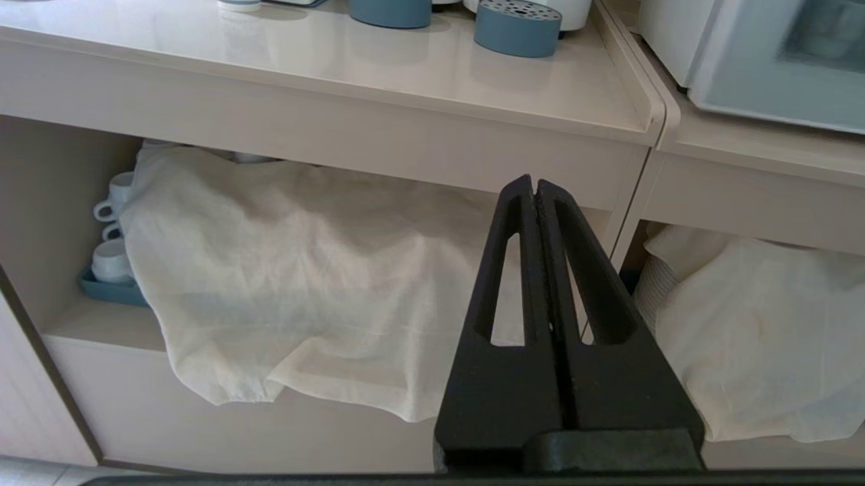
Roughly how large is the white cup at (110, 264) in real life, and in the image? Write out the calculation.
True size: about 7.1 cm
Edges: (104, 242), (115, 283)
Size in the image = sqrt((115 - 104)^2 + (283 - 242)^2) = 42 px
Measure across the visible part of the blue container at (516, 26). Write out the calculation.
True size: about 11.2 cm
Edges: (476, 20), (559, 34)
Size in the image = sqrt((559 - 476)^2 + (34 - 20)^2) = 84 px
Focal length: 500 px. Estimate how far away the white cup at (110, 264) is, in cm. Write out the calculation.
Depth = focal length * true size / size in the image = 500 * 7.1 / 42 = 84.5 cm
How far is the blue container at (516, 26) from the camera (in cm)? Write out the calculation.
Depth = focal length * true size / size in the image = 500 * 11.2 / 84 = 66.7 cm
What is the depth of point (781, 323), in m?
0.77
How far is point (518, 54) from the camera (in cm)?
67.0
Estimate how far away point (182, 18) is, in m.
0.60
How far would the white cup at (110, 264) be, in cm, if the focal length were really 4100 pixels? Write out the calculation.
Depth = focal length * true size / size in the image = 4100 * 7.1 / 42 = 693.1 cm
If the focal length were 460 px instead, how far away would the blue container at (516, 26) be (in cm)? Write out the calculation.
Depth = focal length * true size / size in the image = 460 * 11.2 / 84 = 61.3 cm
